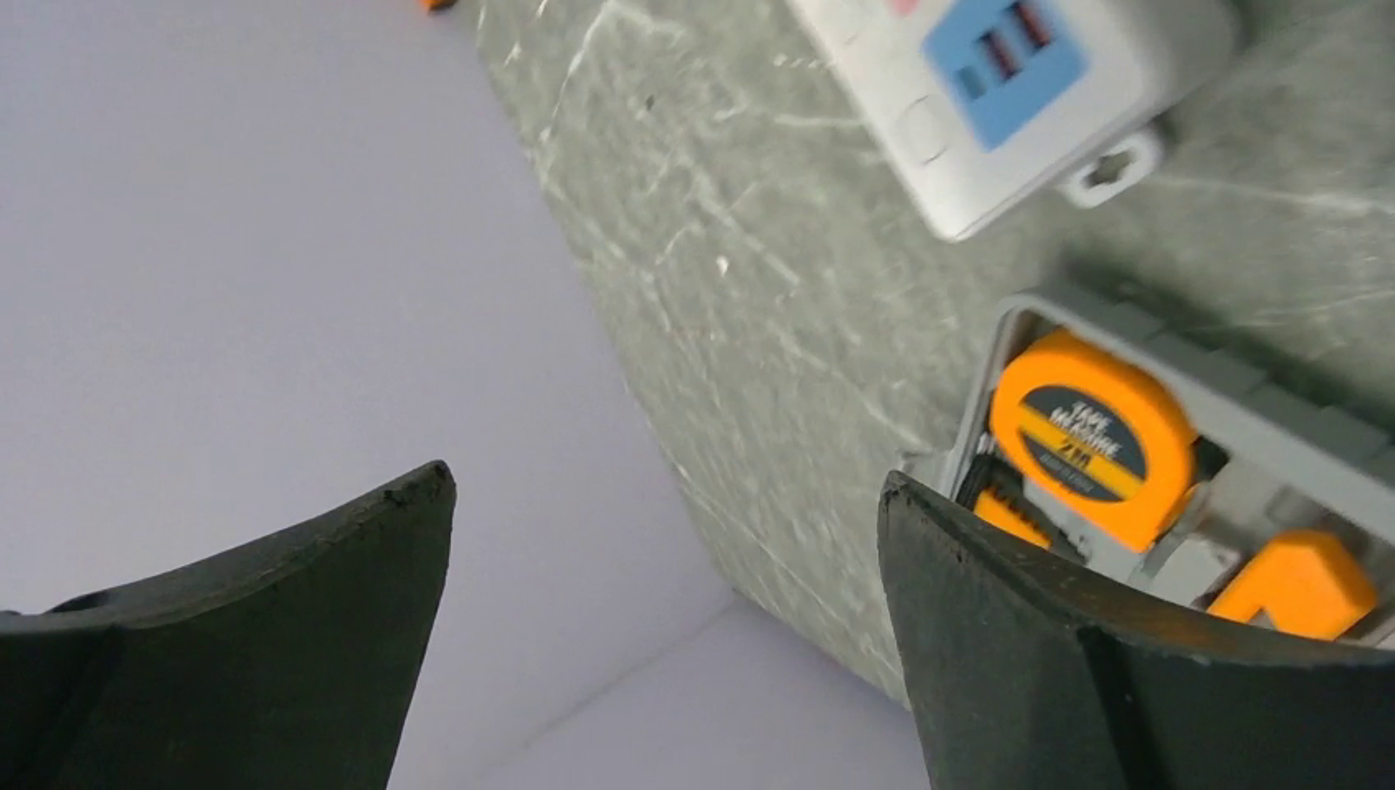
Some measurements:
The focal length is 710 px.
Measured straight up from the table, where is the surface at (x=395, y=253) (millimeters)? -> about 134 millimetres
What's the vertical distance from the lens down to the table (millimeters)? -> about 184 millimetres
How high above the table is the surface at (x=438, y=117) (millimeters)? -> about 52 millimetres
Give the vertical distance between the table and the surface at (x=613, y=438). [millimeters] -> about 36 millimetres
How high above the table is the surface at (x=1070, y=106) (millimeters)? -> about 32 millimetres
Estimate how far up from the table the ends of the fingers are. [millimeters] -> about 147 millimetres
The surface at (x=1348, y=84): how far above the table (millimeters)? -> about 0 millimetres
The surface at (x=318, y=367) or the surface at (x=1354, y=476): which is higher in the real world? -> the surface at (x=318, y=367)
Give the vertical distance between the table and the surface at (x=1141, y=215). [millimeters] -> about 0 millimetres
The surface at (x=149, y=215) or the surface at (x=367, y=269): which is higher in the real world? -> the surface at (x=149, y=215)
